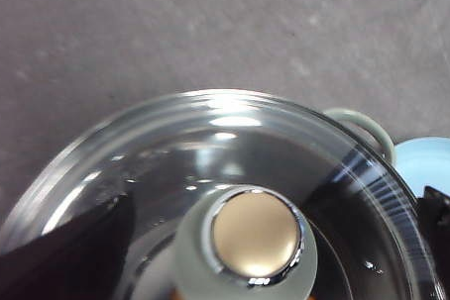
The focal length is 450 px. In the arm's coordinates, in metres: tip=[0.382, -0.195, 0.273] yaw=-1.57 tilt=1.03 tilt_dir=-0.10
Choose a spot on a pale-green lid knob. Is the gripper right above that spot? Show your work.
Pale-green lid knob: at (246, 255)
Where the gripper would land: (249, 282)
Error right in the image ≈ -0.002 m
Error up in the image ≈ 0.011 m
Image right, in the arm's axes = (cos(yaw), sin(yaw)) = (cos(-1.57), sin(-1.57)) = (0.001, -1.000)
Image up, in the arm's axes = (-sin(yaw), cos(yaw)) = (1.000, 0.001)
Move = error right × image right + error up × image up = -0.002 × (0.001, -1.000) + 0.011 × (1.000, 0.001) = (0.011, 0.002) m
New position = tip + move = (0.382, -0.195) + (0.011, 0.002) = (0.393, -0.193) m
Distance to move = √(0.011² + 0.002²) = 0.011 m
Lined up (within 0.02 m)? 0.011 < 0.02, so yes
